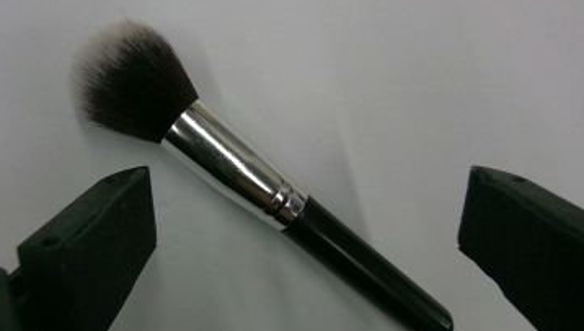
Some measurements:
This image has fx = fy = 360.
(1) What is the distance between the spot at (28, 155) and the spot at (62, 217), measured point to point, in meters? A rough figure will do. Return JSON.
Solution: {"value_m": 0.07}
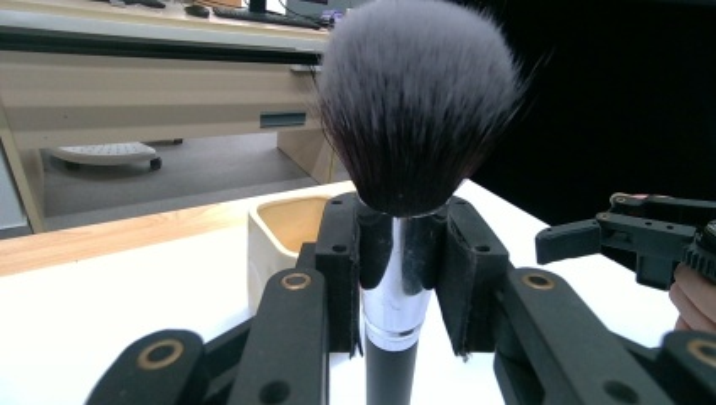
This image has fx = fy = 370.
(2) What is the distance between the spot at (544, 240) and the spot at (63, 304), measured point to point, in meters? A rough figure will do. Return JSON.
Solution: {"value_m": 0.39}
